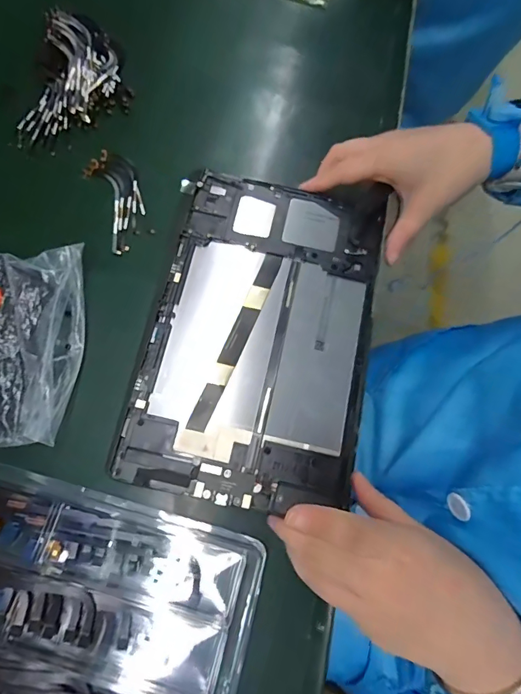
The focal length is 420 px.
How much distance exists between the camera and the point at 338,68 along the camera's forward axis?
1.358ft

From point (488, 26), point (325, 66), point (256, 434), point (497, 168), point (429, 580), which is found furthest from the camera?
point (488, 26)

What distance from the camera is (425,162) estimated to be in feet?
0.993

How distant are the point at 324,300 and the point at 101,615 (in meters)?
0.250

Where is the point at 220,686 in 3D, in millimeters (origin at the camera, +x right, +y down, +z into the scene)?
(-23, 197, 244)

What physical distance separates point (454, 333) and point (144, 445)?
0.335m

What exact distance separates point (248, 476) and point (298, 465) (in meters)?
0.033

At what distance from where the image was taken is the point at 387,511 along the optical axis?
0.851 ft

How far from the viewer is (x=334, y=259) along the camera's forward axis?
1.042 feet

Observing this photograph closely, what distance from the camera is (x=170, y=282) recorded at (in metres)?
0.304

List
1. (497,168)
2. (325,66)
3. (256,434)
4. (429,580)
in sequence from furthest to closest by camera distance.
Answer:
(325,66) > (497,168) > (256,434) > (429,580)

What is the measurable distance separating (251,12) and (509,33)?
1.532 feet

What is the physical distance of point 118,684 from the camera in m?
0.241

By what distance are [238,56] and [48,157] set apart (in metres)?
0.209

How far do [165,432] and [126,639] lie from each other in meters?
0.124

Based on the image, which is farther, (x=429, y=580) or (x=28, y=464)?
(x=28, y=464)

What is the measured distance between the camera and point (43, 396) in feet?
0.952

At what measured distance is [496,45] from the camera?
656 mm

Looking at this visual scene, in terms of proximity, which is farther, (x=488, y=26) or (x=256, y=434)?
(x=488, y=26)

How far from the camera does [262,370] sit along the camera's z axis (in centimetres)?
28.8

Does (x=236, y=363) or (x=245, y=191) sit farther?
(x=245, y=191)

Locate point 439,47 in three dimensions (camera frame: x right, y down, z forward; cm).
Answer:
(26.2, -43.8, 61.4)

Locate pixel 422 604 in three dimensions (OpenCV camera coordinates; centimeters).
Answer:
(8.3, 13.2, 21.5)
